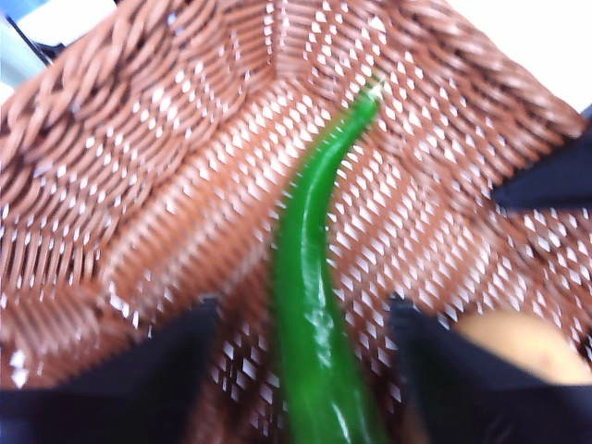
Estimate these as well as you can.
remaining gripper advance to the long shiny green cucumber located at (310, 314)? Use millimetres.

About 7 millimetres.

